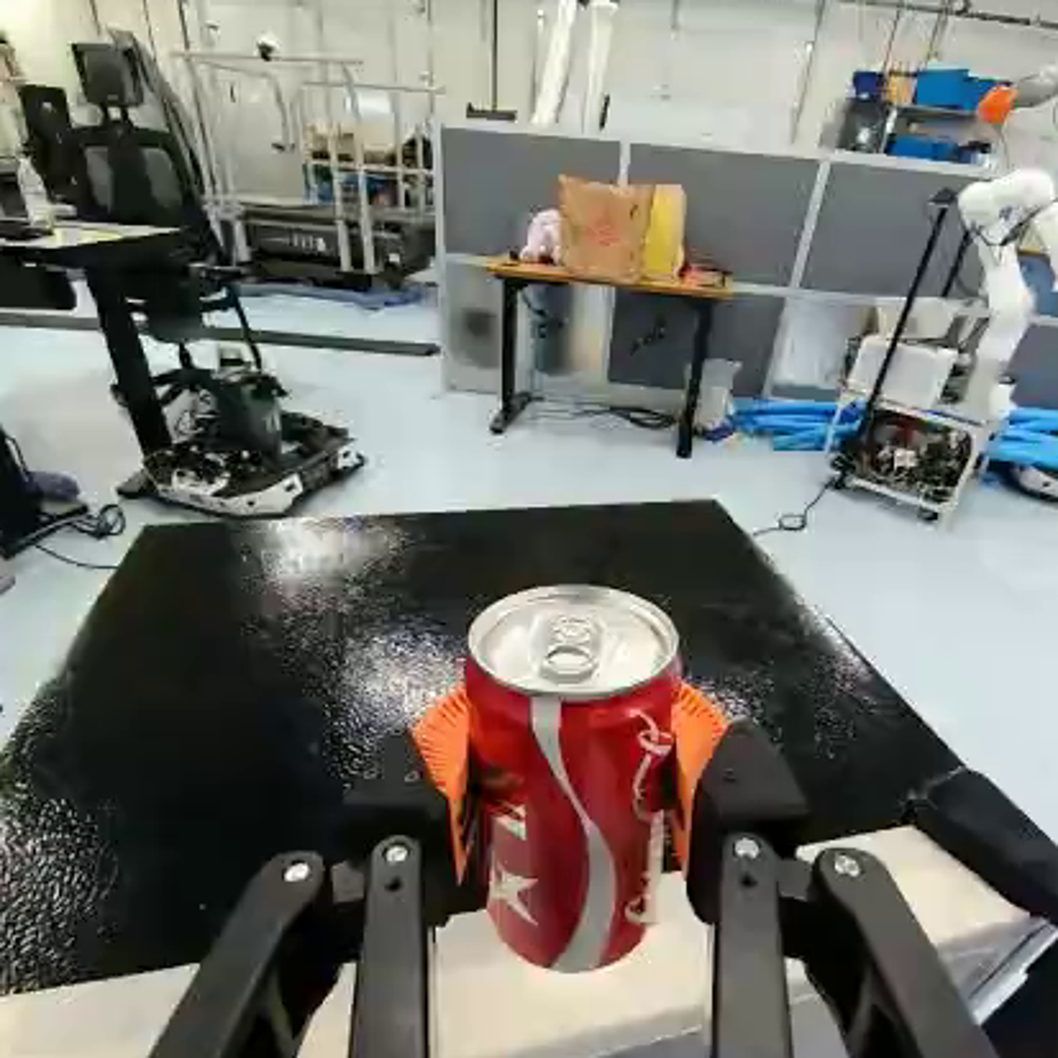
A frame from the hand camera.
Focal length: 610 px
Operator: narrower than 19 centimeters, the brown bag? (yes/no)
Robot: No.
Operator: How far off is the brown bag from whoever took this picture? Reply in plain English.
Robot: Depth: 214.6 centimeters.
